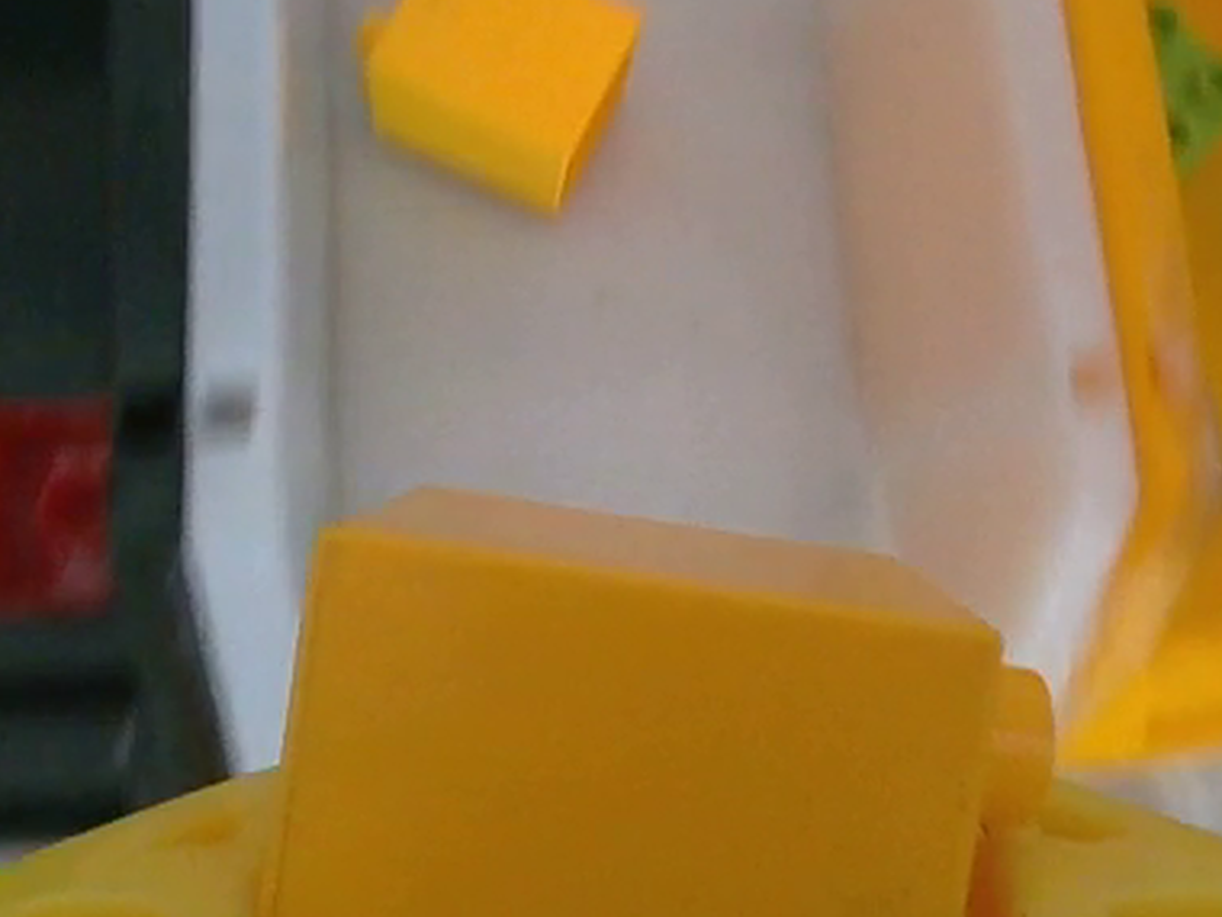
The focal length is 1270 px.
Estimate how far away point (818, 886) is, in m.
0.064
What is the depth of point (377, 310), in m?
0.235
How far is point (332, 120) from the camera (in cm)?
24.1
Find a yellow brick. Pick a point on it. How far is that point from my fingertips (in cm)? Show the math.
Where the fingertips would meet: at (632, 842), depth ~ 9.3 cm
Yellow brick: at (500, 56), depth ~ 21.5 cm
Forward = object depth - fingertip depth = 21.5 - 9.3 = 12.2 cm
Right of the fingertips ~ -2.1 cm
Down from the fingertips ~ -8.8 cm
Distance = sqrt(forward**2 + right**2 + down**2) = sqrt(12.2**2 + (-2.1)**2 + (-8.8)**2) = 15.2 cm
